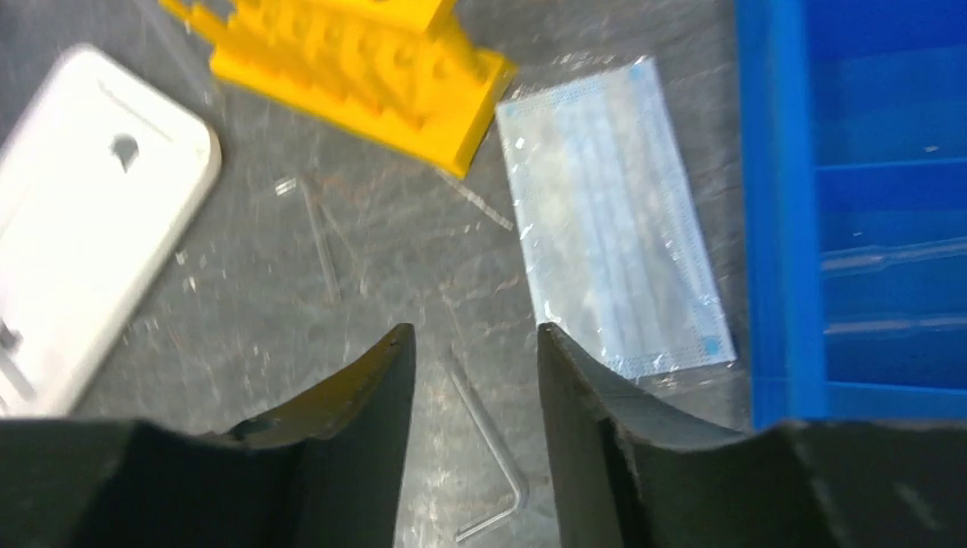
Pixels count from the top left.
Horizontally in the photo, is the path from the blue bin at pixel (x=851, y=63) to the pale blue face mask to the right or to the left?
left
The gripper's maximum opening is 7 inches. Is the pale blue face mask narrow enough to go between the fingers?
Yes.
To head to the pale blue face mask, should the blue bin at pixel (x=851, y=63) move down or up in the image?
down
